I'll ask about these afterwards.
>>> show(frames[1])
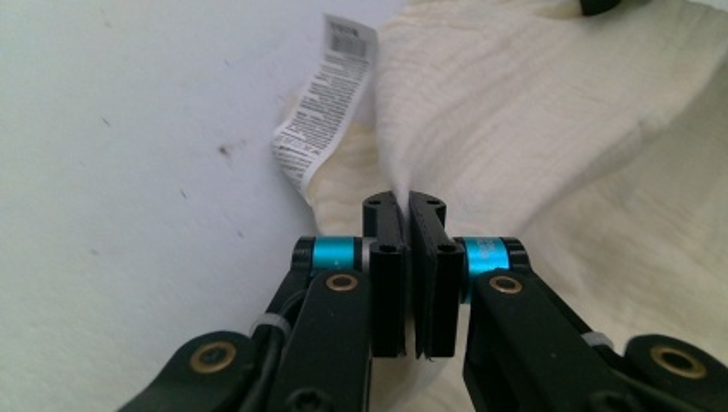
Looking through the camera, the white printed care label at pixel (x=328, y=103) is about 0.19 m away.
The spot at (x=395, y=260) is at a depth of 0.08 m.
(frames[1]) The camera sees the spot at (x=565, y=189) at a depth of 0.17 m.
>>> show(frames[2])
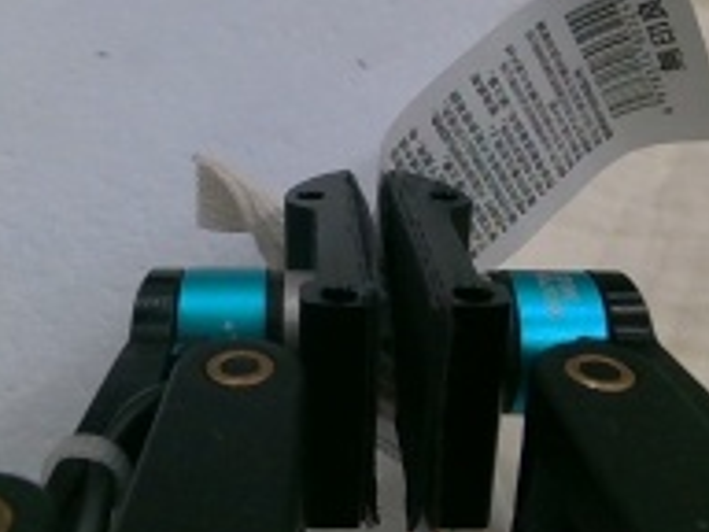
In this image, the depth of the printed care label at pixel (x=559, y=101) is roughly 0.13 m.
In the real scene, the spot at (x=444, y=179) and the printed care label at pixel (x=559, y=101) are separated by 0.02 m, point to point.
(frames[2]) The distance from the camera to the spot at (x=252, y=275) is 0.09 m.
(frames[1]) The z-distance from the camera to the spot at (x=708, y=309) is 0.16 m.
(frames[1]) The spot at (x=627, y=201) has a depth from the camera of 0.17 m.
